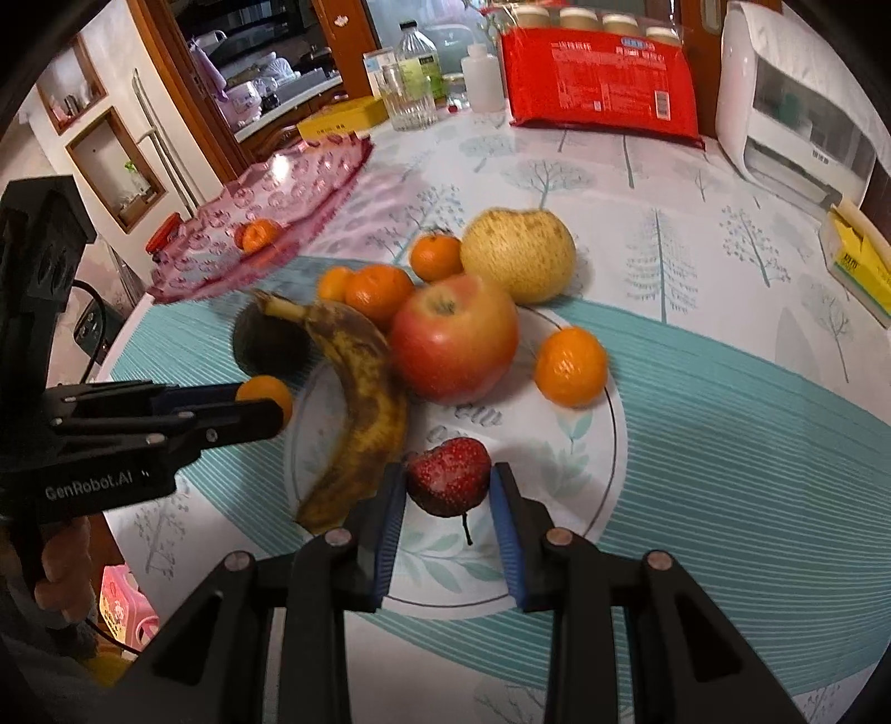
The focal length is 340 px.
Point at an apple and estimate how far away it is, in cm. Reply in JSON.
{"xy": [456, 333], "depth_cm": 15.1}
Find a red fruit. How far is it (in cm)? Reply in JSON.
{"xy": [446, 481], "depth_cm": 11.5}
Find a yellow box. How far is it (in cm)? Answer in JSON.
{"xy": [360, 114], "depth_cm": 46.0}
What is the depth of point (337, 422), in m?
0.204
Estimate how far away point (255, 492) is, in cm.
19.1
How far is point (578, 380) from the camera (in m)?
0.155
